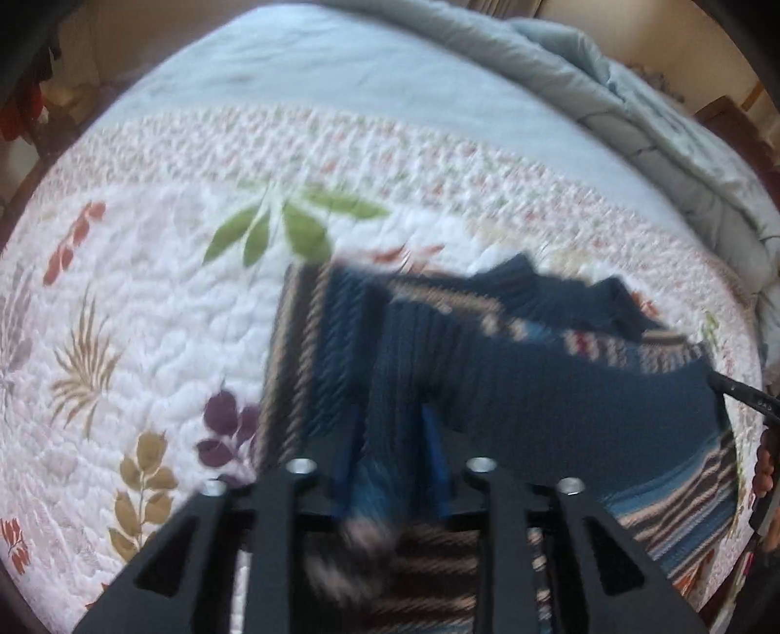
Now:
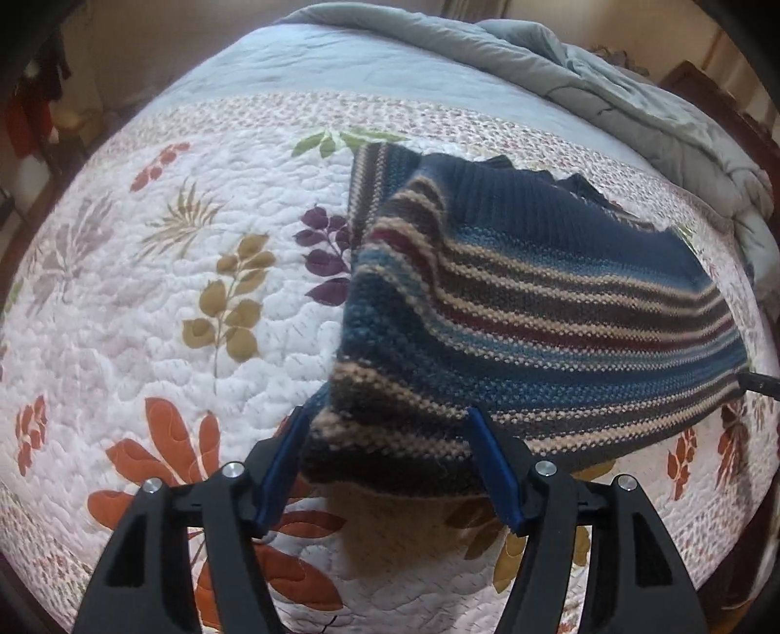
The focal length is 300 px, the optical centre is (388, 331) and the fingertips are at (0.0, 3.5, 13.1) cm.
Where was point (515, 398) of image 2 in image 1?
out of view
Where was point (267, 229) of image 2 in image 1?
[164, 427]
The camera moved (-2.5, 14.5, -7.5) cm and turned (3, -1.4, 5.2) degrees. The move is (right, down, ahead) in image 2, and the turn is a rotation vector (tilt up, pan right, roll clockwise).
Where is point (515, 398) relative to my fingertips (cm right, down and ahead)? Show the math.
Match in image 1: out of view, so can't triangulate
Depth by eye ≈ 14.3 cm
Right of the camera ≈ 6.6 cm
Down from the camera ≈ 3.4 cm
Offset = (right, down, depth) - fingertips = (6.6, 3.4, 14.3) - (0.0, 3.5, 13.1) = (6.6, -0.1, 1.2) cm
Between the fingers? no
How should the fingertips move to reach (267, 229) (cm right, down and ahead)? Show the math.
Match in image 1: (164, 427)
Lens distortion: too large to triangulate
Depth by eye ≈ 20.0 cm
Right of the camera ≈ -8.9 cm
Down from the camera ≈ -7.6 cm
Offset = (right, down, depth) - fingertips = (-8.9, -7.6, 20.0) - (0.0, 3.5, 13.1) = (-8.9, -11.1, 6.9) cm
Between the fingers? no
